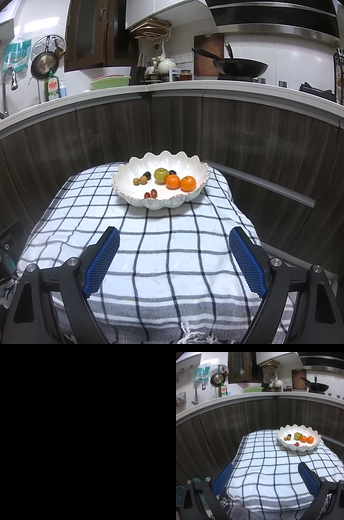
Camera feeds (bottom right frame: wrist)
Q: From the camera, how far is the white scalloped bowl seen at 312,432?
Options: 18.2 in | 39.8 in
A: 18.2 in
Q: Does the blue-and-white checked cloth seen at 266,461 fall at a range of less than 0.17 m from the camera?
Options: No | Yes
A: No
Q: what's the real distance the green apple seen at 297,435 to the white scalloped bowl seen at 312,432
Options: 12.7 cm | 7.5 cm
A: 12.7 cm
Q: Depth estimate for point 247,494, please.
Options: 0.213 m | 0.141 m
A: 0.213 m
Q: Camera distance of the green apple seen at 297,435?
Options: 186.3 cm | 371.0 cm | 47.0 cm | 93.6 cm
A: 47.0 cm
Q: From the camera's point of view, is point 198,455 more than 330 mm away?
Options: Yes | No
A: Yes
